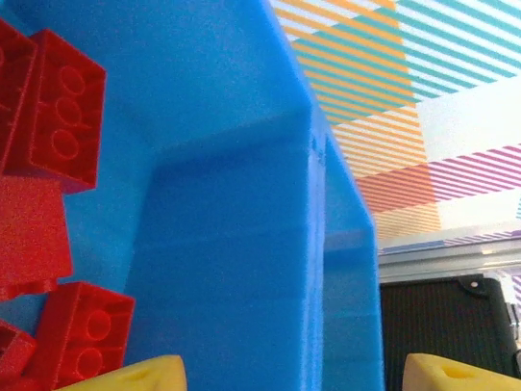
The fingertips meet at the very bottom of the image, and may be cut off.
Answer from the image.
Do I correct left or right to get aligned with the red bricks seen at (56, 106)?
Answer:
left
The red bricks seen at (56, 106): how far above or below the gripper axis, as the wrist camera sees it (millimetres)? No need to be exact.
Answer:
About 53 millimeters up.
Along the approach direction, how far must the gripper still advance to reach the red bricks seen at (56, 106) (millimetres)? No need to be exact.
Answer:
Close to 78 millimeters.
